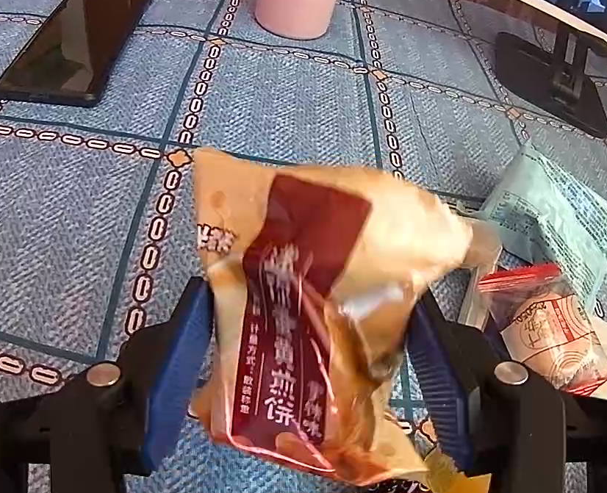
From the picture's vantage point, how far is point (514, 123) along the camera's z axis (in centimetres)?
33.4

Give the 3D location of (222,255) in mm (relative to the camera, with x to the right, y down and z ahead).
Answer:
(-20, 2, 113)

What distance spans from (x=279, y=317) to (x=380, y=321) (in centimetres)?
2.4

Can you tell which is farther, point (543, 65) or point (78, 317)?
point (543, 65)

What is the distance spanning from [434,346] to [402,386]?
0.334 feet

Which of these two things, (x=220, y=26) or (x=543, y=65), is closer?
(x=220, y=26)

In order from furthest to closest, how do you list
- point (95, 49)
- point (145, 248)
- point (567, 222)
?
point (95, 49), point (567, 222), point (145, 248)

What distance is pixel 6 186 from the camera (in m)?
0.20

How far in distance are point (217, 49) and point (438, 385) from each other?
28.8 centimetres

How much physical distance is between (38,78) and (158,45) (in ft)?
0.31

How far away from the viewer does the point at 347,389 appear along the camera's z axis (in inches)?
4.19

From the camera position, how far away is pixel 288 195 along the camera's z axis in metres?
0.11

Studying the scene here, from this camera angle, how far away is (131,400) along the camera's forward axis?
2.93 inches

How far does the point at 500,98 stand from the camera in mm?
355

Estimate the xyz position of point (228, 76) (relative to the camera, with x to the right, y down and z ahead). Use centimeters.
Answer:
(-5.1, -11.3, 28.6)

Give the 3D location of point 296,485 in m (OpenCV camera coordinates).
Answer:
(-0.003, 0.090, 0.153)

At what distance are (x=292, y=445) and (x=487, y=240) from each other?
155 millimetres

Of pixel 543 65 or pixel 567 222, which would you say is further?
pixel 543 65

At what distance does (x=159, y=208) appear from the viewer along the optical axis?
0.21 m

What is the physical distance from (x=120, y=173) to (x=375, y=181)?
156mm

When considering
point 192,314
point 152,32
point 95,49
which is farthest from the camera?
point 152,32

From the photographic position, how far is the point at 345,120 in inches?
11.11

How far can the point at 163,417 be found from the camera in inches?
3.05
